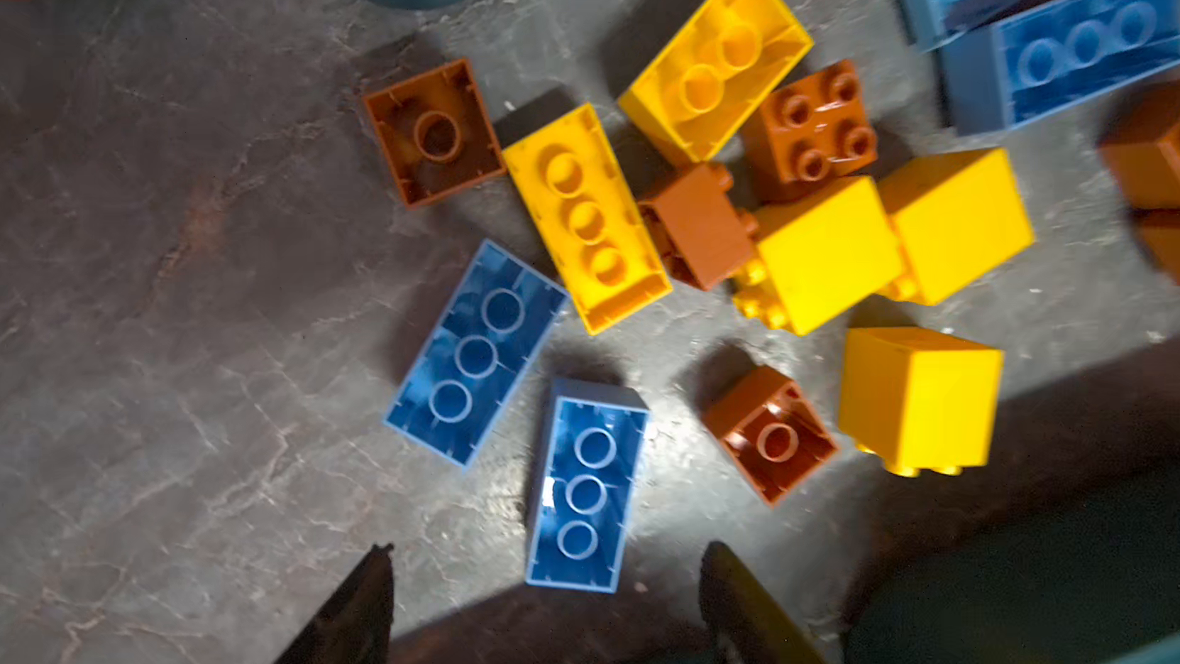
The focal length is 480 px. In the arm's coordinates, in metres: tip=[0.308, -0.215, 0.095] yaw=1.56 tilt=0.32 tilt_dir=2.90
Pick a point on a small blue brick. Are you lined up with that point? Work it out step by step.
Small blue brick: at (1103, 37)
Spot straight below the gripper: (525, 407)
Offset right in the picture ≈ 0.185 m
Offset up in the picture ≈ 0.119 m
Picture right, in the arm's axes = (cos(yaw), sin(yaw)) = (cos(1.56), sin(1.56)) = (0.011, 1.000)
Picture up, in the arm's axes = (-sin(yaw), cos(yaw)) = (-1.000, 0.011)
Move = offset right · picture right + offset up · picture up = 0.185 · (0.011, 1.000) + 0.119 · (-1.000, 0.011) = (-0.117, 0.186) m
New position = tip + move = (0.308, -0.215) + (-0.117, 0.186) = (0.191, -0.029) m
Length of the move = √((-0.117)² + 0.186²) = 0.220 m
Lined up (within 0.02 m)? 0.220 ≥ 0.02, so no
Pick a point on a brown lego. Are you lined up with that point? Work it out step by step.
Brown lego: at (441, 149)
Spot straight below the gripper: (525, 407)
Offset right in the picture ≈ -0.026 m
Offset up in the picture ≈ 0.086 m
Picture right, in the arm's axes = (cos(yaw), sin(yaw)) = (cos(1.56), sin(1.56)) = (0.011, 1.000)
Picture up, in the arm's axes = (-sin(yaw), cos(yaw)) = (-1.000, 0.011)
Move = offset right · picture right + offset up · picture up = -0.026 · (0.011, 1.000) + 0.086 · (-1.000, 0.011) = (-0.086, -0.025) m
New position = tip + move = (0.308, -0.215) + (-0.086, -0.025) = (0.222, -0.240) m
Length of the move = √((-0.086)² + (-0.025)²) = 0.090 m
Lined up (within 0.02 m)? 0.090 ≥ 0.02, so no
